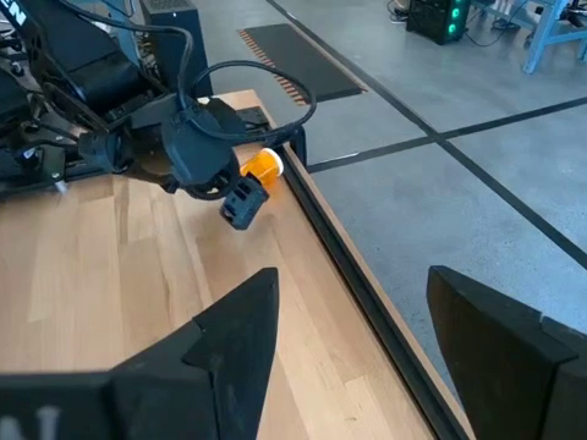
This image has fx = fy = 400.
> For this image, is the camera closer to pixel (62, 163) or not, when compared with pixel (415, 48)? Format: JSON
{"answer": true}
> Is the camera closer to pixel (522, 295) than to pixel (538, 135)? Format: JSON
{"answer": true}
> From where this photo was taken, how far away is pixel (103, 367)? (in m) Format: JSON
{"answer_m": 0.40}
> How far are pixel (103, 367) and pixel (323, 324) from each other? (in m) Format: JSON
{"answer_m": 0.22}
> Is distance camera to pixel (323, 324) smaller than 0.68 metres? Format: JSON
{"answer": true}
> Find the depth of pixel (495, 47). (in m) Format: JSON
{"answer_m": 3.11}
